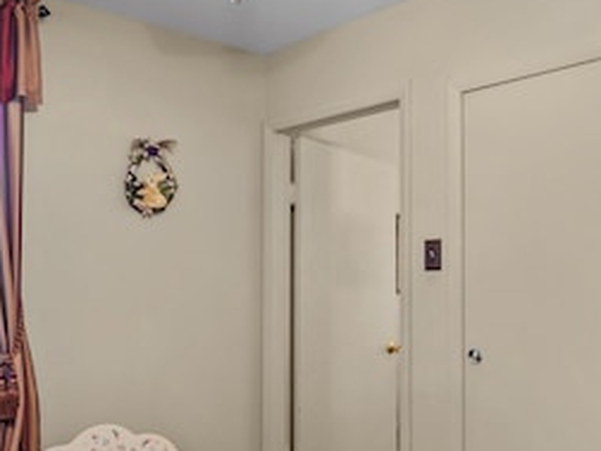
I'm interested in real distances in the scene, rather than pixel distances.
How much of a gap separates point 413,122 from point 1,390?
190 cm

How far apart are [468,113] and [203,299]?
1.45 m

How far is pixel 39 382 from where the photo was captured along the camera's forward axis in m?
2.91

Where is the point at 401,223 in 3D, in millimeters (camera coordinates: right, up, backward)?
(406, 3, -3096)

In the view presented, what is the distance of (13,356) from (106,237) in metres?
0.65

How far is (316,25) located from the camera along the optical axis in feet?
11.3

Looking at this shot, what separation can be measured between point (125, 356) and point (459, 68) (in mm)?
1807

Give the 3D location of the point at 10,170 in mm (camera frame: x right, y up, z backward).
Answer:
(-1102, 204, -2809)

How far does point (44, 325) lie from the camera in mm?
2940

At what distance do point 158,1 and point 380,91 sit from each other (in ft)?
3.25

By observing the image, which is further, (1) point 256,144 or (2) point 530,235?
(1) point 256,144

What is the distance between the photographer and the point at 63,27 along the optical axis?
3.10 metres

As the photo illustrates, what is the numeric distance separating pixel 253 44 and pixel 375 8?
69cm

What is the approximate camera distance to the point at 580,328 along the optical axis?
253 cm

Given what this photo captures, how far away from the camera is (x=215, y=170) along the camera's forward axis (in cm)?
359

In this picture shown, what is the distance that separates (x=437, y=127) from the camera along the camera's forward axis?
300cm

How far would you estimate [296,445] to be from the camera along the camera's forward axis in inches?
145

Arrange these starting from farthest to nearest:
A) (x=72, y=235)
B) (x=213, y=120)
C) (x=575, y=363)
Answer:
(x=213, y=120), (x=72, y=235), (x=575, y=363)

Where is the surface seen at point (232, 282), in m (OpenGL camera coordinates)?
(-0.34, -0.28, -3.61)

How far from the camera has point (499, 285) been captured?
109 inches

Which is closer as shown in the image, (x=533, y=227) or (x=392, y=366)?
(x=533, y=227)

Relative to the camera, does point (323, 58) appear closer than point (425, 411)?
No

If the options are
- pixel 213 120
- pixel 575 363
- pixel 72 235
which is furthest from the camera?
pixel 213 120
